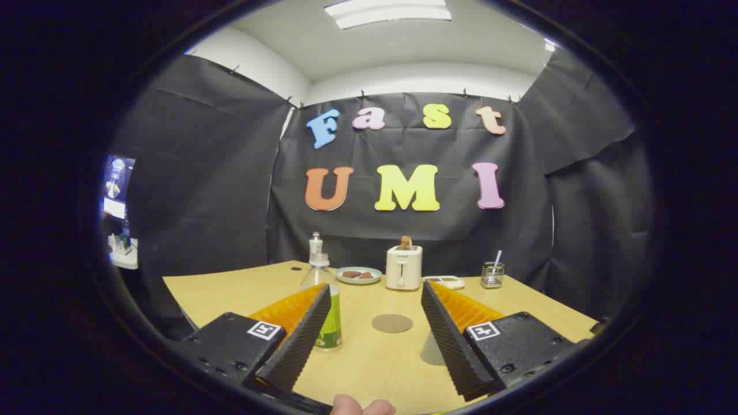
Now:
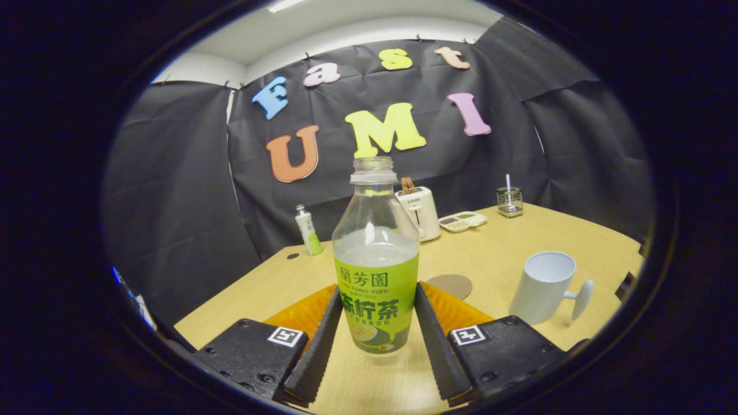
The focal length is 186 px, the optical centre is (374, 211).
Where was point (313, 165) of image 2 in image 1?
[339, 203]
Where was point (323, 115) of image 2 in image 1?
[360, 160]
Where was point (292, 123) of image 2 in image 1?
[333, 159]
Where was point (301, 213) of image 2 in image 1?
[315, 239]
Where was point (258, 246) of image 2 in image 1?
[270, 251]
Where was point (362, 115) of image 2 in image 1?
[392, 169]
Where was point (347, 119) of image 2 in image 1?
[379, 169]
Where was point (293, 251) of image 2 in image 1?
[298, 265]
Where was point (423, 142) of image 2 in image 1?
[437, 206]
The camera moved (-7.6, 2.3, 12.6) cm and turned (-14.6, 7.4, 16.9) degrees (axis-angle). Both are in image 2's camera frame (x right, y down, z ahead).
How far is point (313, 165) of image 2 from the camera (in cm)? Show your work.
Same point in image 1: (339, 203)
Lens distortion: too large to triangulate
Depth ≈ 84.1 cm
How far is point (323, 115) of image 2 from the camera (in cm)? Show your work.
Same point in image 1: (360, 160)
Lens distortion: too large to triangulate
Depth ≈ 80.4 cm
